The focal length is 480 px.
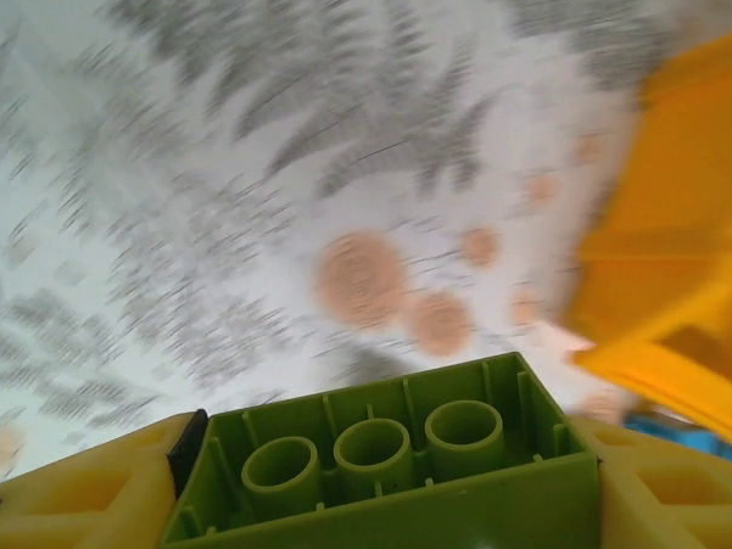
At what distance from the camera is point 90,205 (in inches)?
6.66

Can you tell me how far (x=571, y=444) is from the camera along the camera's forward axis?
0.242ft

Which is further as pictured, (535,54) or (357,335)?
(535,54)

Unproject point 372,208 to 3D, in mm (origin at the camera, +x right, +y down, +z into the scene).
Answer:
(3, -28, 200)

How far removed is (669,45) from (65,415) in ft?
1.074

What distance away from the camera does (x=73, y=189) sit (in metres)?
0.168

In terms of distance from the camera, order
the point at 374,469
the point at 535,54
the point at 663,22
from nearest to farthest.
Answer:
the point at 374,469 → the point at 535,54 → the point at 663,22

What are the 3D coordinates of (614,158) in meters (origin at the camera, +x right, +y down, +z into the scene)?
(0.126, -0.059, 0.236)

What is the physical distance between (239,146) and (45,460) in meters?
0.132

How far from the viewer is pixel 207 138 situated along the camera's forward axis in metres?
0.180

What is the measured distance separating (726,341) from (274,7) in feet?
0.772

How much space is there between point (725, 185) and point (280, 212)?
17.2 cm

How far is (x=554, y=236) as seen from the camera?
0.227 metres

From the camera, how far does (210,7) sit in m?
0.179

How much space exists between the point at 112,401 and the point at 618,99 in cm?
26.6

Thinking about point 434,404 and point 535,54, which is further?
point 535,54

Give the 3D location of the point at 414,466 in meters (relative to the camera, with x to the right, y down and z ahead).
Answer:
(0.008, 0.031, 0.076)

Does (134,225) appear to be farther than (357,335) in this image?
No

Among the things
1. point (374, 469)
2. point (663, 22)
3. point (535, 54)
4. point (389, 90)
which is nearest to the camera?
point (374, 469)

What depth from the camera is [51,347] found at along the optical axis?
0.547 ft

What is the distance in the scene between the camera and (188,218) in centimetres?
17.9

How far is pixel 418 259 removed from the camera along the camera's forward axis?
0.206m

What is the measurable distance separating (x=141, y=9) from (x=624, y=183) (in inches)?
8.89
